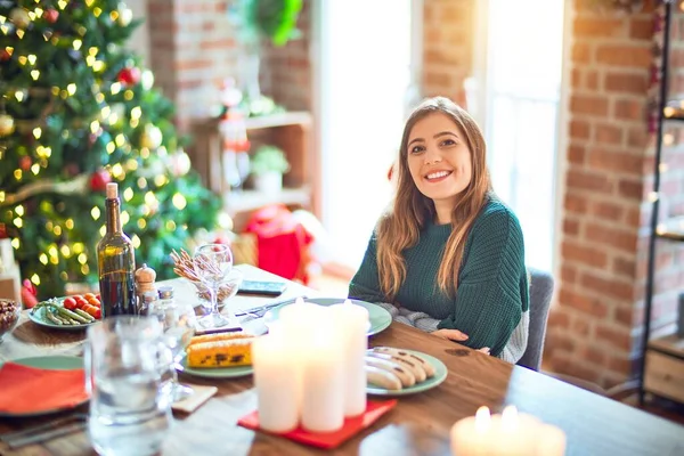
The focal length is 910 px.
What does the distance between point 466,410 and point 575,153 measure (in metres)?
2.16

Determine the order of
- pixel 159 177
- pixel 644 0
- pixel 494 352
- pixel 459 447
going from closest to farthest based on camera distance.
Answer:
pixel 459 447 < pixel 494 352 < pixel 644 0 < pixel 159 177

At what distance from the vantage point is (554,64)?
367 cm

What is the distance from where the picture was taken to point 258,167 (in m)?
4.70

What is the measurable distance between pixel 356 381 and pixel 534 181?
8.29ft

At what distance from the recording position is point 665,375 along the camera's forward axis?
3.25 m

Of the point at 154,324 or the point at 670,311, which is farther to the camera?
the point at 670,311

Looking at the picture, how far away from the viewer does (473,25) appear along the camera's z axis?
3.90 metres

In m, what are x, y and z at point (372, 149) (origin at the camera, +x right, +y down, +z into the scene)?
(0.16, -0.41, 4.77)

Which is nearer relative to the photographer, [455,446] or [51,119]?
[455,446]

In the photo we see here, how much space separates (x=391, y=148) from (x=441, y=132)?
2440mm

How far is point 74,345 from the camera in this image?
191 centimetres

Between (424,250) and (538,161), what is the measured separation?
68.4 inches

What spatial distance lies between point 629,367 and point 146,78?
2.24m

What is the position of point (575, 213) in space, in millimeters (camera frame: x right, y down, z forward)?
(915, -56, 3564)

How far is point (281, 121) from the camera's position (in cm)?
473

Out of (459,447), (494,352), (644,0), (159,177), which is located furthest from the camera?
(159,177)

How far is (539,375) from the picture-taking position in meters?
1.71

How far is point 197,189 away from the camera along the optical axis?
13.3ft

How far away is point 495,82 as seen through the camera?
394cm

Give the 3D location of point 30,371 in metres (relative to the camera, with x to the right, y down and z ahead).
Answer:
(-0.59, 0.27, 1.73)

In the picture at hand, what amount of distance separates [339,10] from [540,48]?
140 centimetres
